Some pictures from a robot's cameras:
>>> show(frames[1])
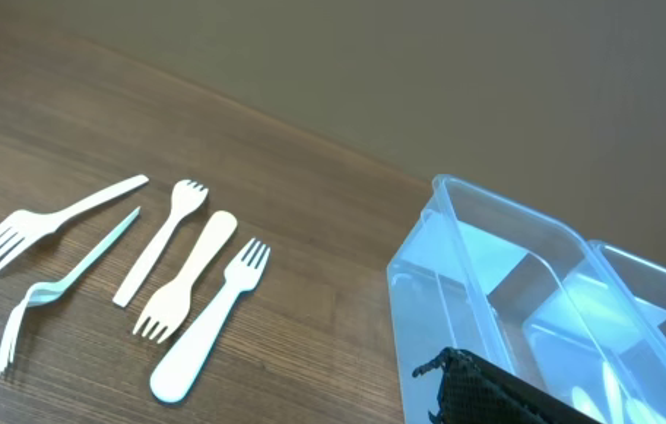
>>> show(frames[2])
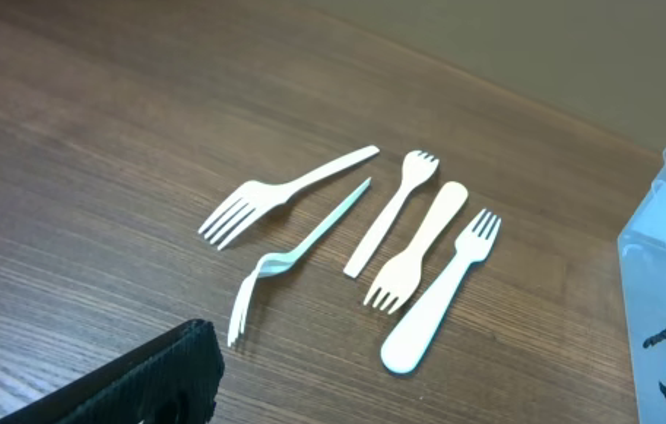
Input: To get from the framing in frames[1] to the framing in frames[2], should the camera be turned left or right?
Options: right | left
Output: left
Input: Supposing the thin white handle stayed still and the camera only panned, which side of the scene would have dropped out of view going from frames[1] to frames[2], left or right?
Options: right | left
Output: right
